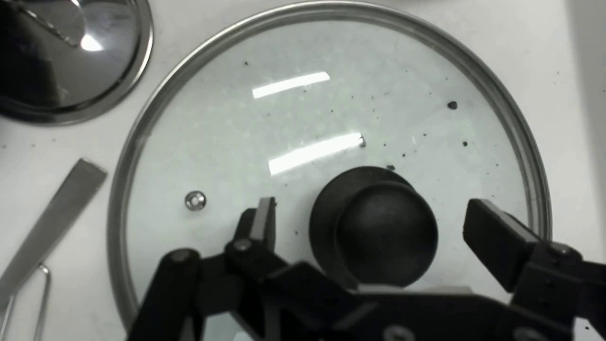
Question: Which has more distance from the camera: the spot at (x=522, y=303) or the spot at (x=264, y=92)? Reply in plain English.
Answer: The spot at (x=264, y=92), by depth.

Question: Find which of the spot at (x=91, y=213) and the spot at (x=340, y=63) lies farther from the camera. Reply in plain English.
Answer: It's the spot at (x=340, y=63).

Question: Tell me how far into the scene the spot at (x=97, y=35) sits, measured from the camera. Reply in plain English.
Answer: It's about 7.6 inches away.

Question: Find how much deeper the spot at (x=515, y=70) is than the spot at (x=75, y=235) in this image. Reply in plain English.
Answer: Roughly 1.9 inches.

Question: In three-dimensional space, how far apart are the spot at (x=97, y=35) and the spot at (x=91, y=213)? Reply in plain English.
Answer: It's about 3.9 inches.

